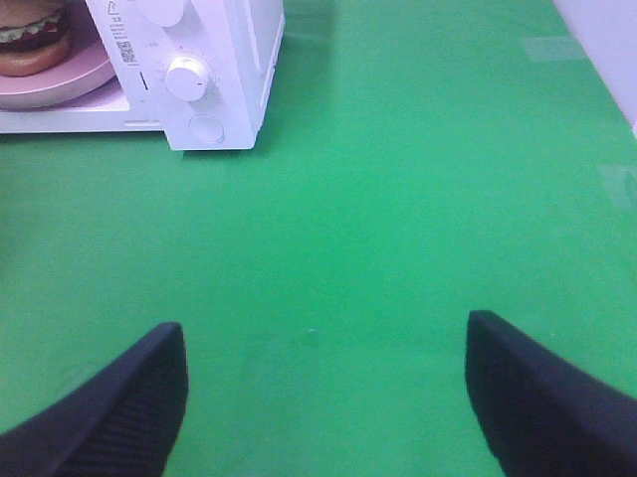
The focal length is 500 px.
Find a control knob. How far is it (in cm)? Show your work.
Position in the image: (190, 79)
Opposite edges: (181, 100), (192, 57)
Size in pixels = sqrt((192 - 181)^2 + (100 - 57)^2) = 44 px
Actual size ≈ 4.1 cm
Distance = focal length * actual size / size in pixels = 500 * 4.1 / 44 = 46.6 cm
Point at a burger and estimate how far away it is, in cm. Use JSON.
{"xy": [30, 41], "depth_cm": 54.1}
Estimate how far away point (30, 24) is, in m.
0.53
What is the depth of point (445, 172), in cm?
50.7
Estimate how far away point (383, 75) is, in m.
0.62
